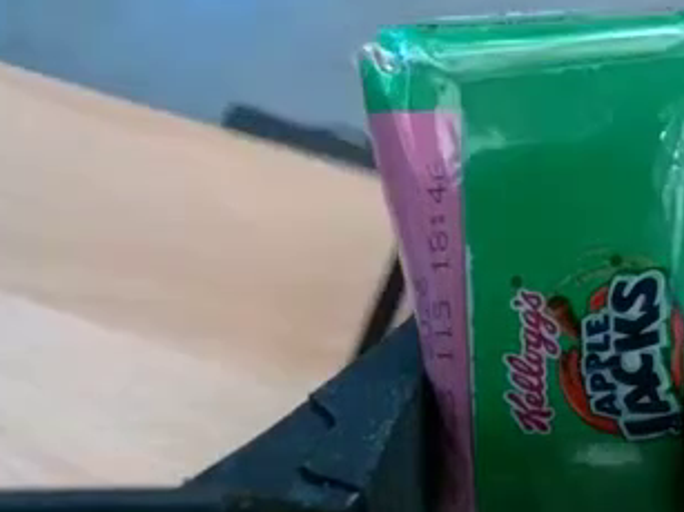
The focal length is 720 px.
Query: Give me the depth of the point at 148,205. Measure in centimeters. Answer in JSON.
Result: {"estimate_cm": 36}
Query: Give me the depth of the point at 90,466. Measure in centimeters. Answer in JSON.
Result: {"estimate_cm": 32}
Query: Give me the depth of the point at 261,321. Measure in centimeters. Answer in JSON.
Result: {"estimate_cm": 33}
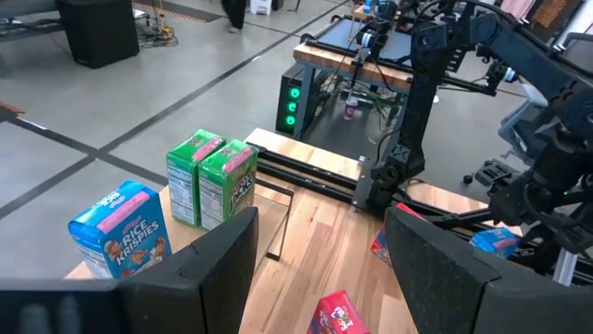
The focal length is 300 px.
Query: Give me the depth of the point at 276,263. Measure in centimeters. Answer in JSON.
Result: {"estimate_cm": 58}
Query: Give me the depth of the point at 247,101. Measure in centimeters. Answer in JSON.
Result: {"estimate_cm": 288}
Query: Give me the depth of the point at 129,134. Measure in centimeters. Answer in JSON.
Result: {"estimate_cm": 223}
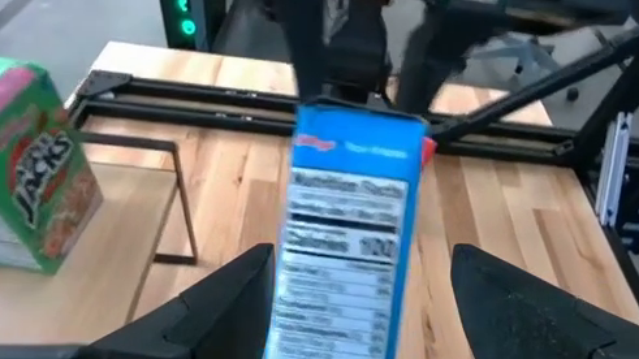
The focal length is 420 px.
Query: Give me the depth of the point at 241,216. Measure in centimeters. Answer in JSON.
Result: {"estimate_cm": 52}
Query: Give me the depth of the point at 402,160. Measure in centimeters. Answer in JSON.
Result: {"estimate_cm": 13}
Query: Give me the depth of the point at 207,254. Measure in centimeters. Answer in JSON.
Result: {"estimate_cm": 48}
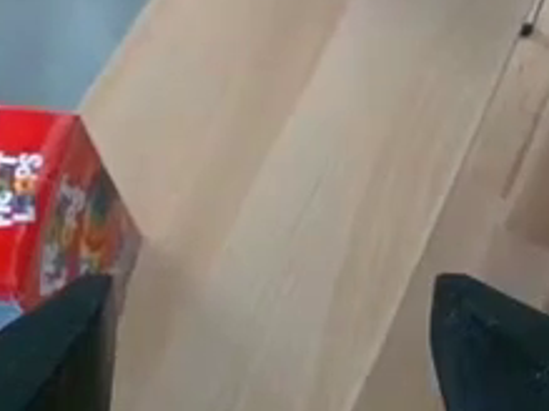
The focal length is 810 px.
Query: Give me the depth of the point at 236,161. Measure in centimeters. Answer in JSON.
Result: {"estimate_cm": 41}
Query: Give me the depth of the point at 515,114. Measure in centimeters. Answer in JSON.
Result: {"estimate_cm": 58}
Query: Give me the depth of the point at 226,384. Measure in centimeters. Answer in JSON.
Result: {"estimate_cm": 37}
